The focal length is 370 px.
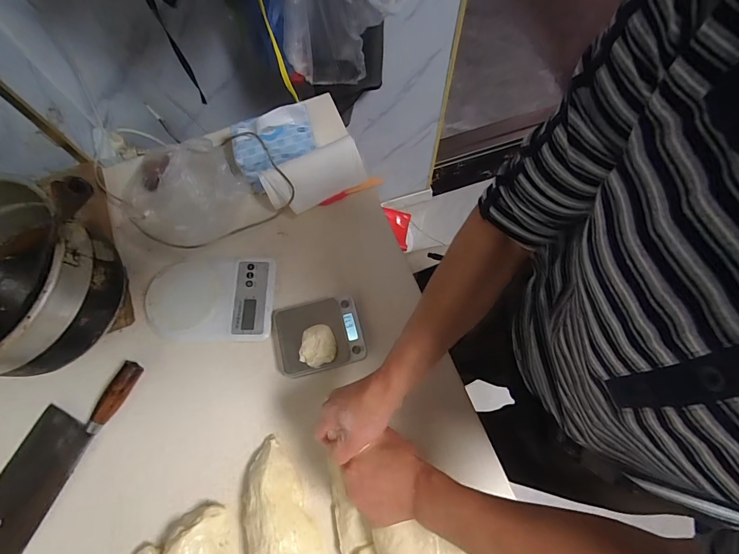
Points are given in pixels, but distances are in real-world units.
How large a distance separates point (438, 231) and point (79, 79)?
1.26 m

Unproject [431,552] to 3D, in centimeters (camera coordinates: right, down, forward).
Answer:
(6.8, 30.1, 40.5)

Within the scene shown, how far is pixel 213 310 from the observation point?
59.2cm

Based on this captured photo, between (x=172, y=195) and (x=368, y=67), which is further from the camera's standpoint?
(x=368, y=67)

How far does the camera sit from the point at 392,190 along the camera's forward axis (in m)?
1.48

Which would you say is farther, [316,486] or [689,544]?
[316,486]

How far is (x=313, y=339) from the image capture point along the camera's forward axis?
0.53 metres

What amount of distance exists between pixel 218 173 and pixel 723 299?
25.05 inches

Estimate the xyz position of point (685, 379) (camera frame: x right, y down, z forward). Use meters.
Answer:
(0.159, 0.052, 0.186)

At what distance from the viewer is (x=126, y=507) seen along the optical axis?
52.1cm

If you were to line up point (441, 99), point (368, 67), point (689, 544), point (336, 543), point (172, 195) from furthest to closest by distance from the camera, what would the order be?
point (441, 99), point (368, 67), point (172, 195), point (336, 543), point (689, 544)

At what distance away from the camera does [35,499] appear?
1.708ft

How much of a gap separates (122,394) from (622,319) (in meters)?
0.63

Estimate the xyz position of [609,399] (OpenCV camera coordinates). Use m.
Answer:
(0.158, 0.081, 0.244)

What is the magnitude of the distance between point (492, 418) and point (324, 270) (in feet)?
1.99

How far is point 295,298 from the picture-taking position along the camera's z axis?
0.63 m

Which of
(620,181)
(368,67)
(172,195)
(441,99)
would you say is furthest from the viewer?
(441,99)

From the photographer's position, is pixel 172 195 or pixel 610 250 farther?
pixel 172 195

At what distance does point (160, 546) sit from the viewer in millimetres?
496

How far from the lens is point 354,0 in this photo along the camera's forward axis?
60.7cm

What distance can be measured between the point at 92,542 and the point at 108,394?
0.20 meters

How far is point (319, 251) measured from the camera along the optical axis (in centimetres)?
66.0

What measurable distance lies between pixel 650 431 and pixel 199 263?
2.059ft
